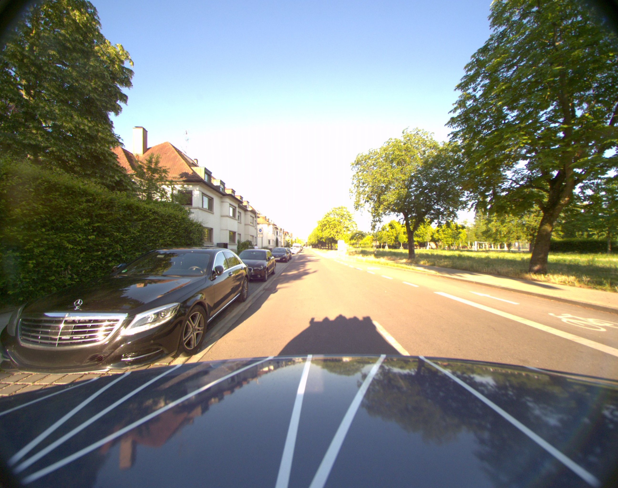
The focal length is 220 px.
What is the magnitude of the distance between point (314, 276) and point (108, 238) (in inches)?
336

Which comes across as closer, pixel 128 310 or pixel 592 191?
pixel 128 310

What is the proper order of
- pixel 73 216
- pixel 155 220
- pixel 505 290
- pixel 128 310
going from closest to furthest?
pixel 128 310 < pixel 73 216 < pixel 505 290 < pixel 155 220

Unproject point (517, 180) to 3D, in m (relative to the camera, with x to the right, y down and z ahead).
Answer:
(10.94, -3.49, 11.45)

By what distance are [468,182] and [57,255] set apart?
627 inches

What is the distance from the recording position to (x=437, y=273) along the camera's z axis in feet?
36.5

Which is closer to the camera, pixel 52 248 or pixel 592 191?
pixel 52 248

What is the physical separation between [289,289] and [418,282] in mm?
5414

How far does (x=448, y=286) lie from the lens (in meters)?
8.18

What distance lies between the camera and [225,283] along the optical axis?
14.8 feet

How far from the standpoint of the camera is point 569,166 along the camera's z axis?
7443 millimetres

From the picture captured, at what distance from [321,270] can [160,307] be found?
1249 centimetres

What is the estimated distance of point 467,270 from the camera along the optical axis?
1135cm

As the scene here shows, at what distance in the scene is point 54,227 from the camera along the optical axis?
4969 millimetres

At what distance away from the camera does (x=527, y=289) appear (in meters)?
7.04

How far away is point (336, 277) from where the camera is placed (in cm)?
1152

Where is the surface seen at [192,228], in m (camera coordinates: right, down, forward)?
(-6.05, -0.91, 11.14)

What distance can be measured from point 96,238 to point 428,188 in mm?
18968

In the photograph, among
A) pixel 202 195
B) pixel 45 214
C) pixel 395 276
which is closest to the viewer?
pixel 45 214

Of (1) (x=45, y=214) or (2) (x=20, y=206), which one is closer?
(2) (x=20, y=206)

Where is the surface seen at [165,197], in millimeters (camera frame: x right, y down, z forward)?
(-9629, -3228, 14432)

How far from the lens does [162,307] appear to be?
2700mm

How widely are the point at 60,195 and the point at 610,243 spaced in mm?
50875
